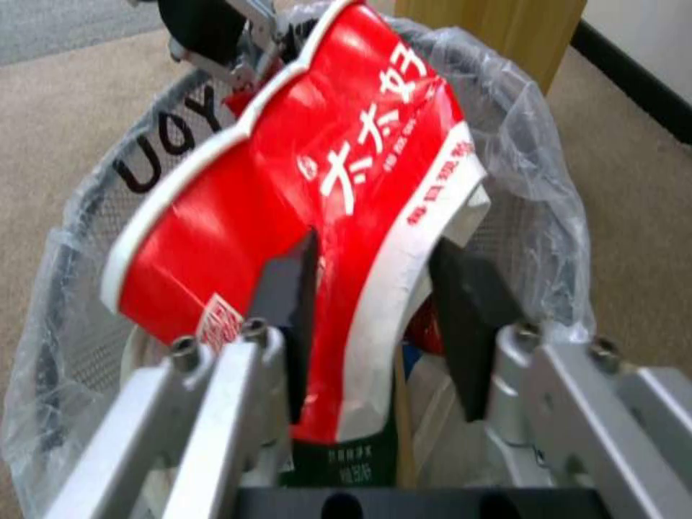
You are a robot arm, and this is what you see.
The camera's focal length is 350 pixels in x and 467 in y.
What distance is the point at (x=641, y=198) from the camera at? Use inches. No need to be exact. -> 26 in.
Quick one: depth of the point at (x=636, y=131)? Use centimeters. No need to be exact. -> It's roughly 75 cm from the lens.
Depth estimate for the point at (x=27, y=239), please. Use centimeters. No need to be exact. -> Looks like 61 cm.
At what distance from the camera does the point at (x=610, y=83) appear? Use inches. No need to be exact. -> The point at (x=610, y=83) sits about 32 in away.
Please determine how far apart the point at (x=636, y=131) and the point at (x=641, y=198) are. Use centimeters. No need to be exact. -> About 16 cm.
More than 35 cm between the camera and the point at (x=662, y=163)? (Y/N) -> Y
